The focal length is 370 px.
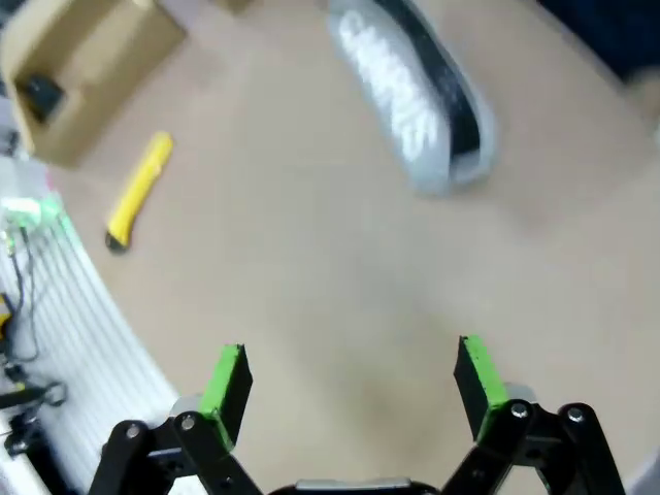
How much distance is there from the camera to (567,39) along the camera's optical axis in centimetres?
30.7

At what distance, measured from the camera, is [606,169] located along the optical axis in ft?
0.985

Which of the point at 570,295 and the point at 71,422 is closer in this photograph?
the point at 570,295

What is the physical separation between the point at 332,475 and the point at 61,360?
0.582m

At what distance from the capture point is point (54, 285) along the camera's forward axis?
0.597 m

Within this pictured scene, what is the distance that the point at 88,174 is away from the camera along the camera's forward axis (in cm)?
41.9

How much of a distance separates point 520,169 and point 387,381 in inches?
9.31

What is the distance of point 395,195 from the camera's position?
342 millimetres

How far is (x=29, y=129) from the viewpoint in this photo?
1.179 feet

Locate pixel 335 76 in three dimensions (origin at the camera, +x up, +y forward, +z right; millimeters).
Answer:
(183, 357, 7)

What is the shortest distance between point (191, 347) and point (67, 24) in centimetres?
49.9

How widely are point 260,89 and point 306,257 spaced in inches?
7.41

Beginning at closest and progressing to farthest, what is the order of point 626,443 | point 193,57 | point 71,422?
point 626,443
point 193,57
point 71,422

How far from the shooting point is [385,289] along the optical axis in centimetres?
34.1

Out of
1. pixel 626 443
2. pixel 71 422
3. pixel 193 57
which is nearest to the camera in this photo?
pixel 626 443

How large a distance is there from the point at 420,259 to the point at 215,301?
208 millimetres

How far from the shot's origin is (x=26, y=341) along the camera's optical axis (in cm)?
60.6

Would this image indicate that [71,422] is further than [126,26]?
Yes

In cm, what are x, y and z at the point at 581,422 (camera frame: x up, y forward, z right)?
(-4.6, 7.9, 6.9)

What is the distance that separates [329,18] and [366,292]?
0.277 m

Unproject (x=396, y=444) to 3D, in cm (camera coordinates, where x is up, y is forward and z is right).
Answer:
(-18.4, 32.9, 6.6)

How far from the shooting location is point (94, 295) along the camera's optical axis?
0.573m

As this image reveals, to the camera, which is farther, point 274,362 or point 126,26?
point 126,26
